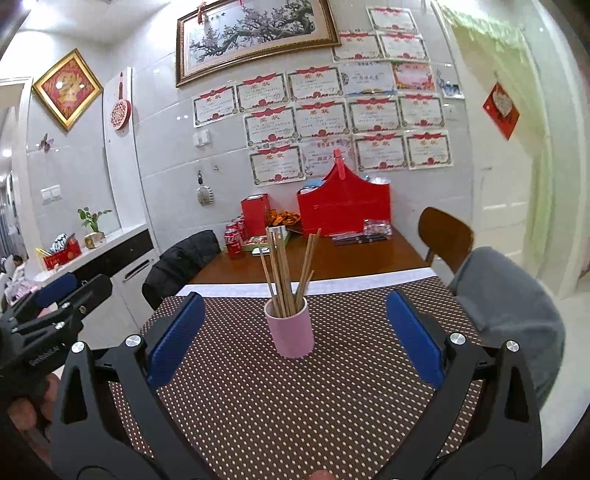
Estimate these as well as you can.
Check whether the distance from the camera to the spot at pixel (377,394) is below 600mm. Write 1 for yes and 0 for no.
1
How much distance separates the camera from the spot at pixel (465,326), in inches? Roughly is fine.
14in
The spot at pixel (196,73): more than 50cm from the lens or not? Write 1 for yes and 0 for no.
1
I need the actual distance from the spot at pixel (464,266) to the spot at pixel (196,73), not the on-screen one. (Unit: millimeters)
1545mm
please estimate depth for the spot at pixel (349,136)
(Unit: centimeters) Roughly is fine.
105cm
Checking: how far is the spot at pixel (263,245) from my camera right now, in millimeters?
973mm
